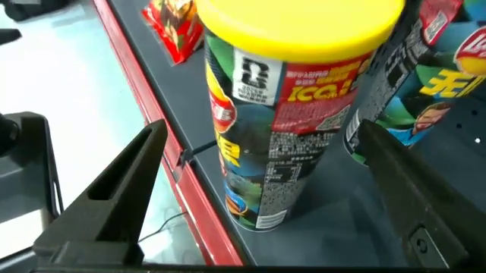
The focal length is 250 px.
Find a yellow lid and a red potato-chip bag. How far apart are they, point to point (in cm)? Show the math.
Yellow lid: at (316, 31), depth: about 6.7 cm
Red potato-chip bag: at (171, 17), depth: about 36.8 cm
Difference across the image: about 19.4 cm
Depth difference = 36.8 - 6.7 = 30.1 cm
Total distance = sqrt(difference across the image^2 + depth difference^2) = sqrt(19.4^2 + 30.1^2) = 35.8 cm
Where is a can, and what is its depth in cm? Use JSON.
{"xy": [289, 49], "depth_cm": 6.7}
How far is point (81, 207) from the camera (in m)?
0.074
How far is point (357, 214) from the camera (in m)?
0.240
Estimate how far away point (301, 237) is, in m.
0.227
